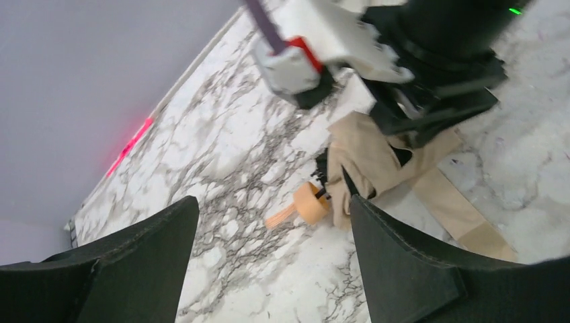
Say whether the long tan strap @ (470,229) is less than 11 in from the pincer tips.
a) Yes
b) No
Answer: a) Yes
